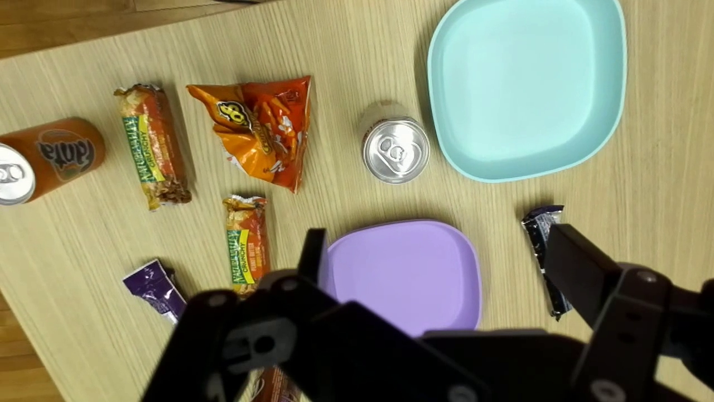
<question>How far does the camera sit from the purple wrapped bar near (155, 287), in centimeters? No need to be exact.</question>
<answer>45 centimeters or so.</answer>
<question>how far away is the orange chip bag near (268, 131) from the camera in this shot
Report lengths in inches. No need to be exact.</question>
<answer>The orange chip bag near (268, 131) sits about 15 inches away.</answer>
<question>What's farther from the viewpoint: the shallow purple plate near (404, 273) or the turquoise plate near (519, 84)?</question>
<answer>It's the shallow purple plate.</answer>
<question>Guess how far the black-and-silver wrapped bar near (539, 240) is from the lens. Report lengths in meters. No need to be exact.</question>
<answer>Close to 0.46 meters.</answer>
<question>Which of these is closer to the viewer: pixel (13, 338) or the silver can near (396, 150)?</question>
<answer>The silver can near (396, 150) is closer.</answer>
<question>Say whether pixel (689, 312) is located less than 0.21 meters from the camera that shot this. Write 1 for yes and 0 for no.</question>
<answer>1</answer>
